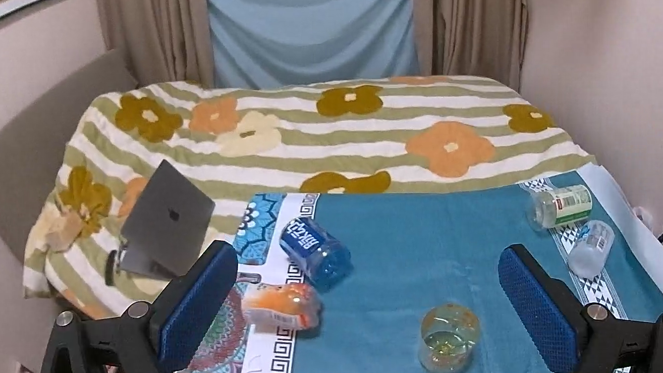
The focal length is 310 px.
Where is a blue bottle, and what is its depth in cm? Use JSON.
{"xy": [317, 250], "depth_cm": 36.7}
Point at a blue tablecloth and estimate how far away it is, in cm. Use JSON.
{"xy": [403, 250], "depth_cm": 43.1}
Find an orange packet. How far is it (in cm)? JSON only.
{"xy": [282, 306], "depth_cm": 30.7}
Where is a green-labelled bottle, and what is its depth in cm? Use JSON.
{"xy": [562, 205], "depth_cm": 40.6}
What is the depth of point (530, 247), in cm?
41.5
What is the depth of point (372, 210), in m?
0.503
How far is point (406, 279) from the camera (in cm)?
39.0
